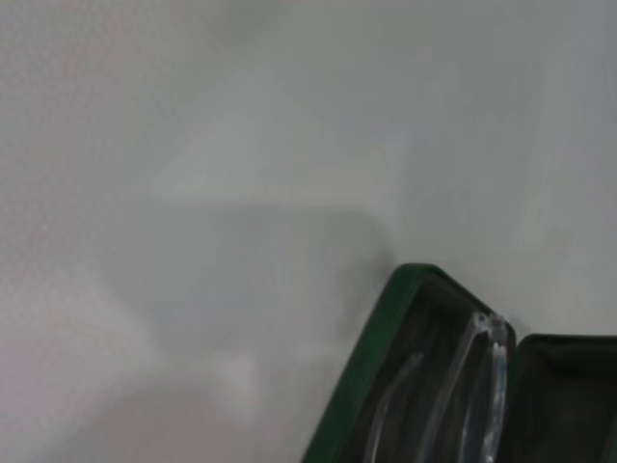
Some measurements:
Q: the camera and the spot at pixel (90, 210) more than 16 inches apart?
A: no
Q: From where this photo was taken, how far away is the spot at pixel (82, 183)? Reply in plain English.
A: About 6.4 inches from the camera.
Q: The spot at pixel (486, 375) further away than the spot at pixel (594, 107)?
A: no
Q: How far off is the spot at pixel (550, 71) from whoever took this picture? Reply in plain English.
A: About 10.7 inches from the camera.
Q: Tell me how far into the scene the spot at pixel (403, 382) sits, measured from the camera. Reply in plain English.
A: Estimated at 8.2 inches.
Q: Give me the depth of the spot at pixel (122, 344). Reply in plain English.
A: The spot at pixel (122, 344) sits about 6.7 inches away.
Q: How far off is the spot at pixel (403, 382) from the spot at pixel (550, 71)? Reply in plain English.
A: It comes to 6.4 inches.
